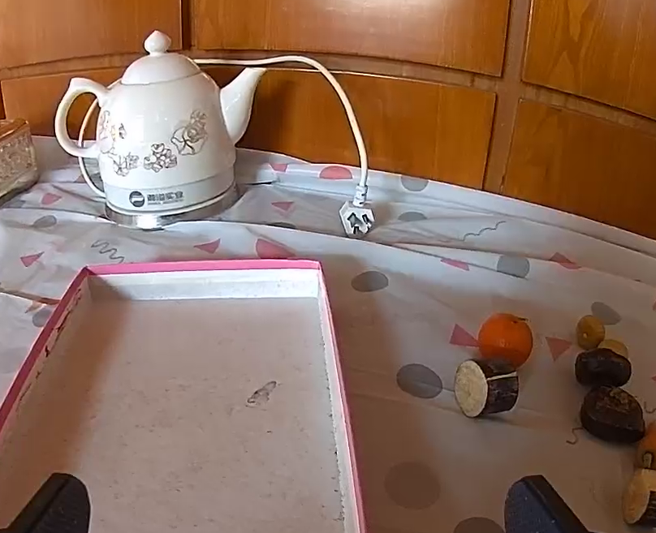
In this picture, how far from the camera is the surface at column 147, row 468? 23.2 cm
In this picture, how far from the camera is the surface at column 142, row 453? 24.0 cm
In this picture, how far from the camera is the surface at column 323, row 397? 28.7 cm
In this picture, how far from the camera is the surface at column 92, row 359? 30.4 cm
In this picture, how far from the camera is the surface at column 306, row 267? 36.9 cm
In this picture, how far from the camera is the surface at column 529, row 354? 32.3 cm
How far from the camera would you say the surface at column 269, row 331 is? 34.1 cm
